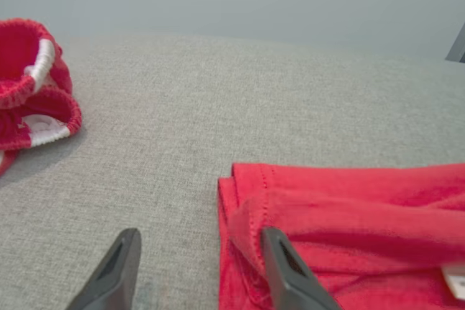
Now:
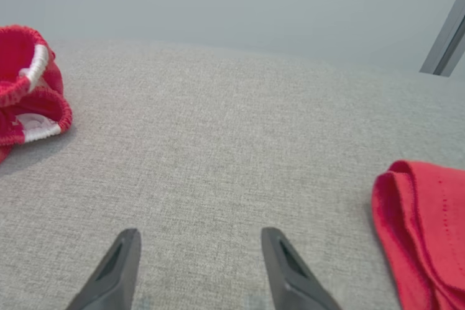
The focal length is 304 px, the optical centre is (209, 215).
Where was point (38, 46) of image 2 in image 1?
[43, 41]
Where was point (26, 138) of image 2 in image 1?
[33, 142]
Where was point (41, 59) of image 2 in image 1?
[46, 56]
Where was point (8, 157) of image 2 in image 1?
[14, 163]
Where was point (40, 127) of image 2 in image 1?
[48, 130]
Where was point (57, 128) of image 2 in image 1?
[66, 130]
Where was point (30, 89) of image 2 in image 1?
[35, 89]
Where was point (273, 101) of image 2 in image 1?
[298, 96]
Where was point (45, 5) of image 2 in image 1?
[53, 0]
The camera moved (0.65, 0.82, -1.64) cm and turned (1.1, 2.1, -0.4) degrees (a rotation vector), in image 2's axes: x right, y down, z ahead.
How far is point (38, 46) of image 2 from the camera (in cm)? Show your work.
In image 1: (43, 41)
Lens distortion: too large to triangulate
Depth ≈ 15.5 cm
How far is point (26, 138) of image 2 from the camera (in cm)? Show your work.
In image 1: (33, 142)
Lens distortion: small
Without the rotation = (33, 142) rotated by (-1.1, -2.1, 0.4) degrees = (19, 145)
Parallax in x = 19 - 26 = -7 px, too small to triangulate
Depth ≈ 17.9 cm
